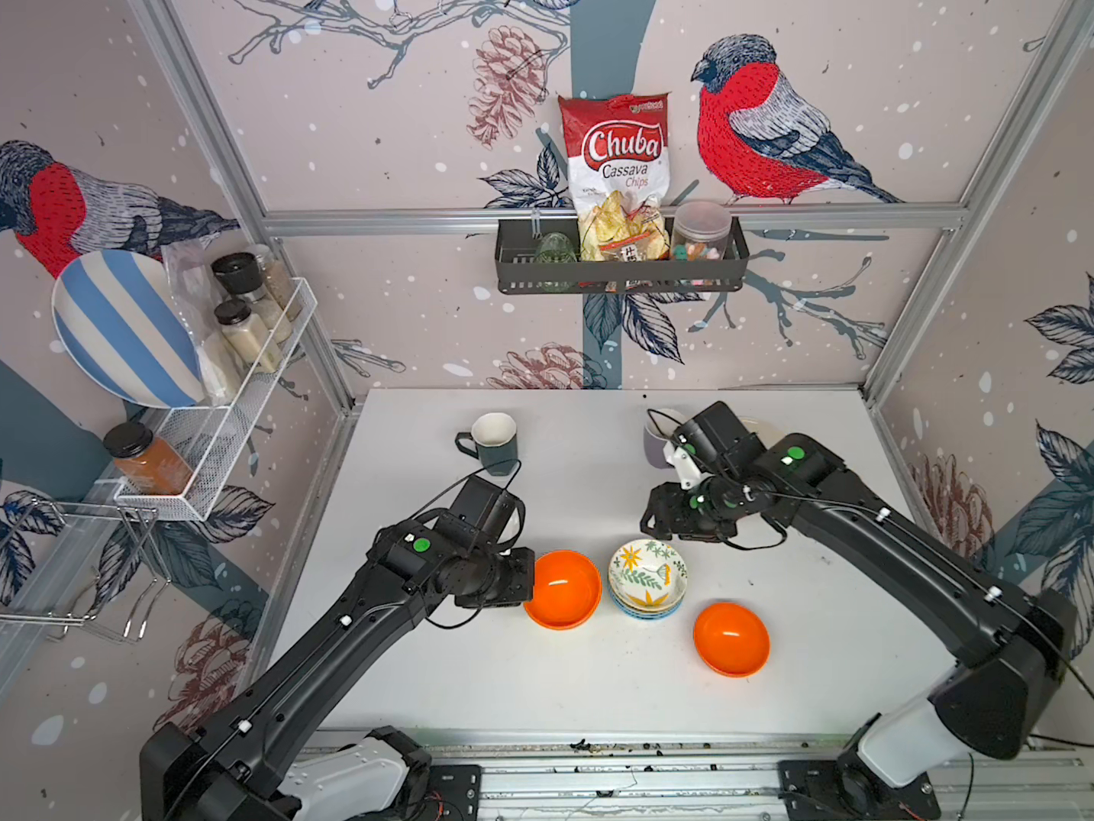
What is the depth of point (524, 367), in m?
1.23
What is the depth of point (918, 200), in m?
0.95
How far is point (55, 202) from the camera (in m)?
0.62
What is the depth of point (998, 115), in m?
0.85
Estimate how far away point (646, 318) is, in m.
1.17
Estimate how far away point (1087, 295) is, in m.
0.74
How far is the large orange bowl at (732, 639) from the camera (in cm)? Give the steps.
Physical span ~ 11.9 cm
Opposite edges: (692, 639), (772, 639)
Span in the image = 772 - 692 = 80 px
Focal length ~ 550 px
Depth = focal length * physical span / span in the image = 550 * 11.9 / 80 = 81.8 cm
